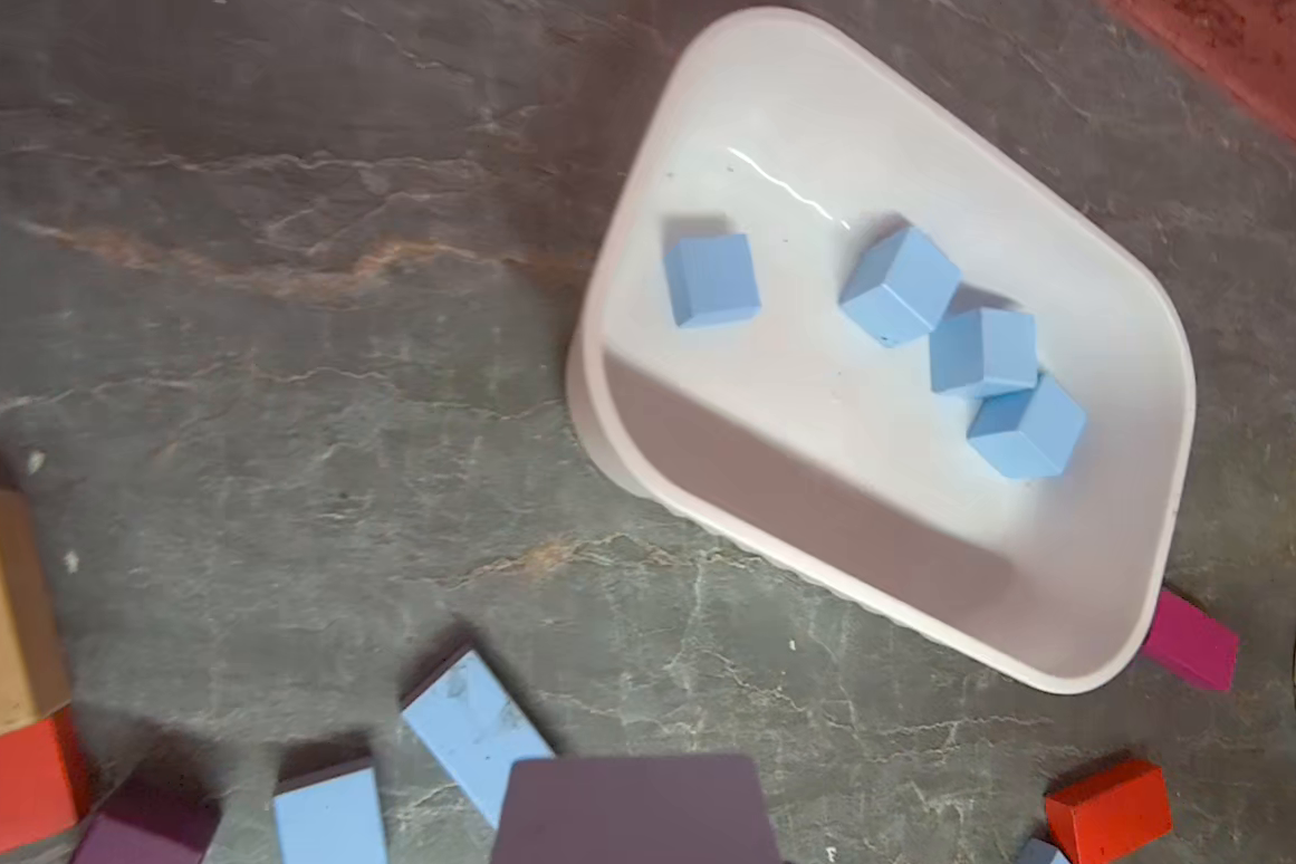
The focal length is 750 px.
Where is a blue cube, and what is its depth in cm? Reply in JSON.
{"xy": [901, 286], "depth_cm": 29.6}
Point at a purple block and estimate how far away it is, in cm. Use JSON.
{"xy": [149, 835], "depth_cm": 19.9}
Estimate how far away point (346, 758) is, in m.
0.244
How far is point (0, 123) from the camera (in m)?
0.224
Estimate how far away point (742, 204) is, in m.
0.308
